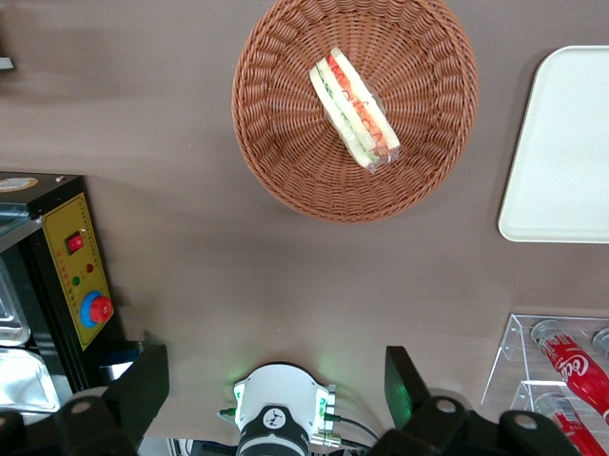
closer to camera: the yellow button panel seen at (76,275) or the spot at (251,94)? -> the spot at (251,94)
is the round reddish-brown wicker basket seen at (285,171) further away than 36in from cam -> nope
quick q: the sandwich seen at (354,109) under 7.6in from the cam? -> nope
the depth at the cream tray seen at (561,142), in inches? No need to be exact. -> 20in
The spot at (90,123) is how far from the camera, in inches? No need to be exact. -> 21in
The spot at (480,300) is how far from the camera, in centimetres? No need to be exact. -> 62cm
